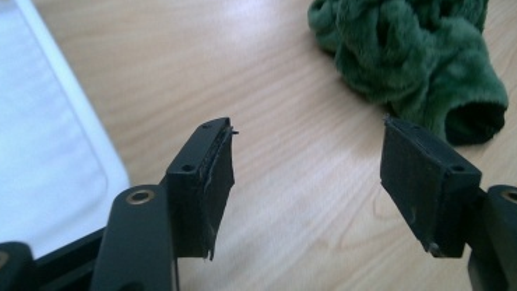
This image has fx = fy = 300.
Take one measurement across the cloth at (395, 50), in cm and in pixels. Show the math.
Physical size ≈ 10.7 cm
Edges: (324, 50), (486, 50)
Apparent size = 486 - 324 = 162 px
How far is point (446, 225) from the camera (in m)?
0.072
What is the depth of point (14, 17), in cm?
23.4
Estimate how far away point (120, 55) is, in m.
0.222
